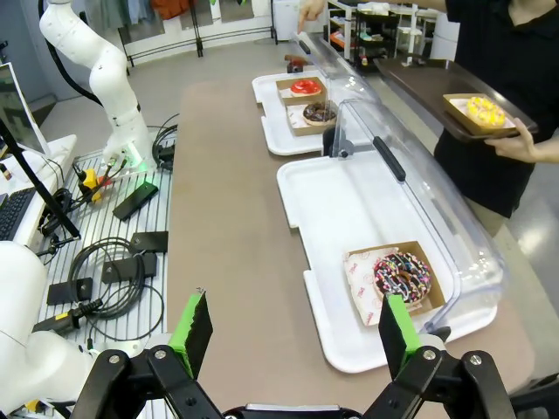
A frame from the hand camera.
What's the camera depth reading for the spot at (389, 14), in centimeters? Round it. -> 269
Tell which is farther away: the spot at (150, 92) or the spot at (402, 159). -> spot at (150, 92)
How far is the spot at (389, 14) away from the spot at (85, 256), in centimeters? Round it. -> 338
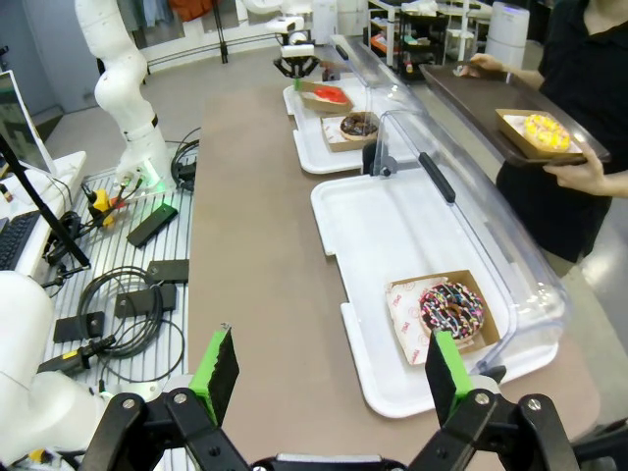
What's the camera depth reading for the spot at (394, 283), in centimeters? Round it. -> 52
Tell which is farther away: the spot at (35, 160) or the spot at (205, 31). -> spot at (205, 31)
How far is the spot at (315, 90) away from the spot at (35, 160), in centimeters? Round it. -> 86
